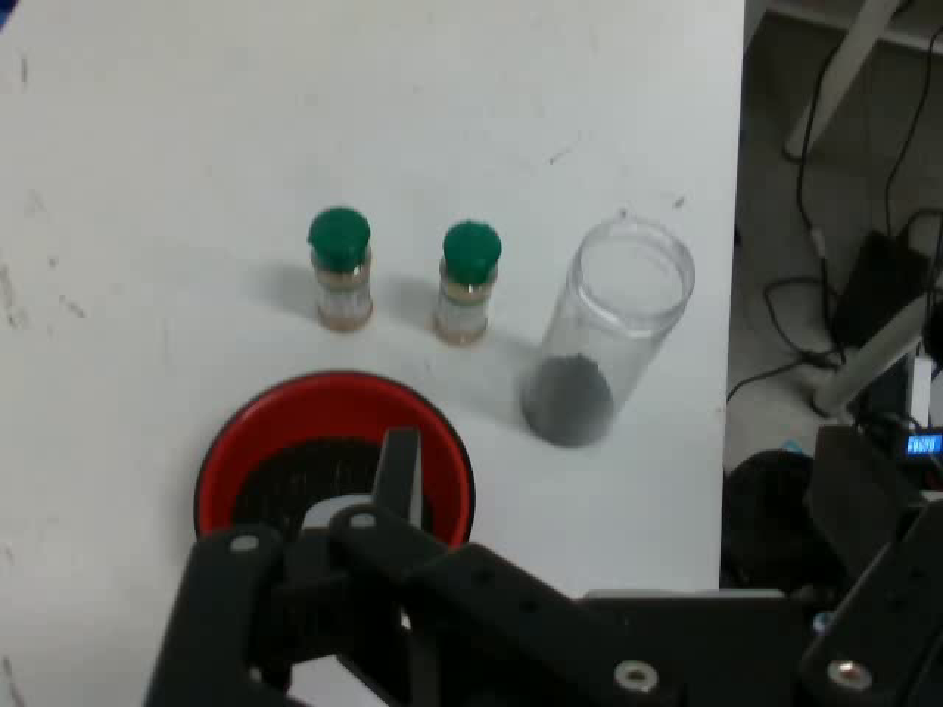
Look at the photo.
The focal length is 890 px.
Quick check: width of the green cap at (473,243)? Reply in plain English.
The green cap at (473,243) is approximately 3.4 cm in width.
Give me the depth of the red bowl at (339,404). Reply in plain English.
The red bowl at (339,404) is at a depth of 54.8 cm.
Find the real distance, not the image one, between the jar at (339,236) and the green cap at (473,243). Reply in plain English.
In the real scene, the jar at (339,236) and the green cap at (473,243) are separated by 8.1 cm, point to point.
